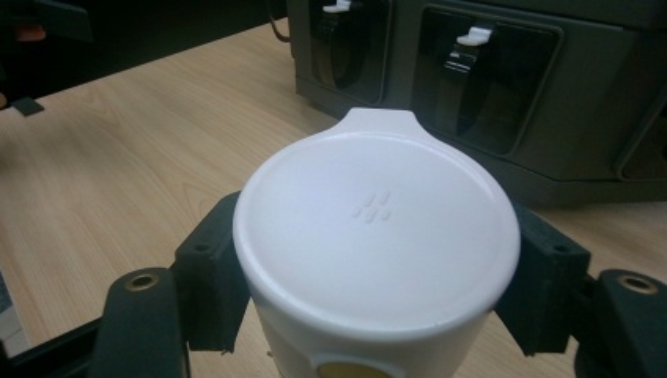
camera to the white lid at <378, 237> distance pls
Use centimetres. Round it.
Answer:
7 centimetres
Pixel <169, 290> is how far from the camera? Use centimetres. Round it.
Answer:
6 centimetres
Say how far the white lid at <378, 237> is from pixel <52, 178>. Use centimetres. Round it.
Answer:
33 centimetres
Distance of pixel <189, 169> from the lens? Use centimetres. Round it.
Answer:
29 centimetres
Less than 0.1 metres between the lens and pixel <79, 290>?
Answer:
No
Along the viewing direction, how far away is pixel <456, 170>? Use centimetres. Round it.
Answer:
9 centimetres
